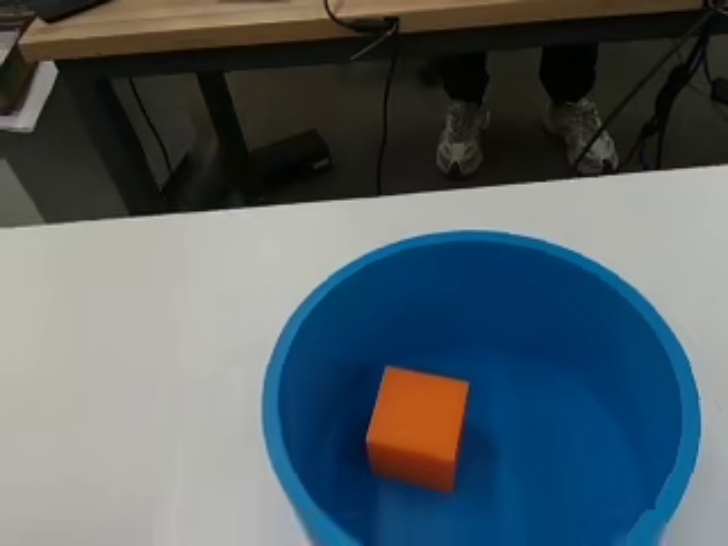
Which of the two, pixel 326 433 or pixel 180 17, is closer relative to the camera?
pixel 326 433

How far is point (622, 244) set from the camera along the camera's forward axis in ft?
1.46

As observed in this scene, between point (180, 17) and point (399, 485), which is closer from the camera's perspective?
point (399, 485)

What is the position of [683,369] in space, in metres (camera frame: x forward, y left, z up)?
(0.260, -0.118, -0.036)

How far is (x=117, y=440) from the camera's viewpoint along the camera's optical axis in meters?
0.39

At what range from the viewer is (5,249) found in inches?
19.99

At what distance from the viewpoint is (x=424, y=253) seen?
0.33 m

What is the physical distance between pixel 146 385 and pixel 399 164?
63.86 inches

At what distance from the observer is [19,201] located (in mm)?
1448

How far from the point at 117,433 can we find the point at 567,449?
24.7 centimetres

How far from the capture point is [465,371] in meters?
0.38

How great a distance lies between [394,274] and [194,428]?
0.505ft

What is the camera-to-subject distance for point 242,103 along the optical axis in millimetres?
2255

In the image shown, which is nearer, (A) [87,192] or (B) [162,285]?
(B) [162,285]

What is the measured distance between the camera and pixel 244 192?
1.85 m

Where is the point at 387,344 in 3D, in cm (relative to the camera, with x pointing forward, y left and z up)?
(36.6, -1.1, -3.8)

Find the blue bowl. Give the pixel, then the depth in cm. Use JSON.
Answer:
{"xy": [478, 283], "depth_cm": 33.9}
